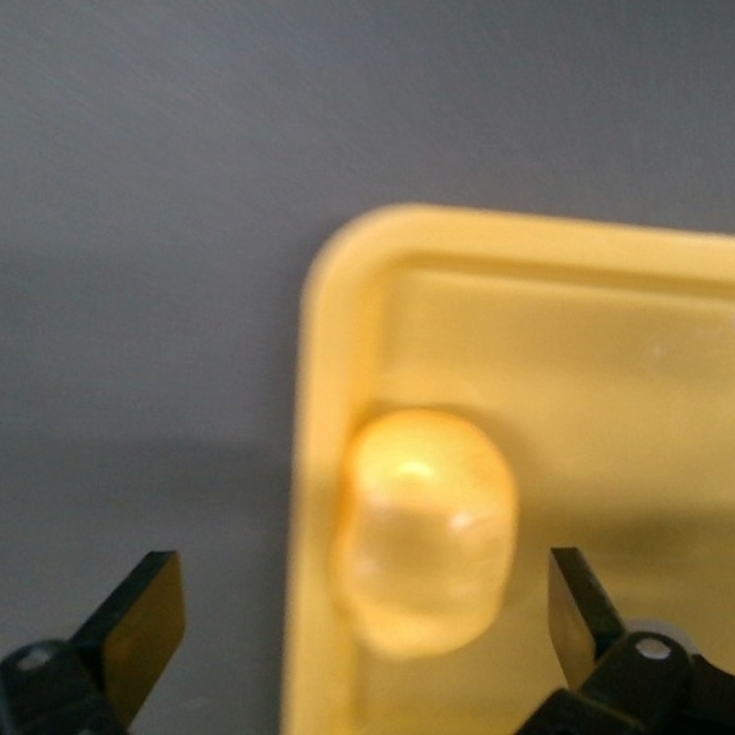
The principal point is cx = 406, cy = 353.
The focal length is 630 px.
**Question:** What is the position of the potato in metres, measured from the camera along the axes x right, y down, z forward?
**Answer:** (0.007, 0.064, 0.205)

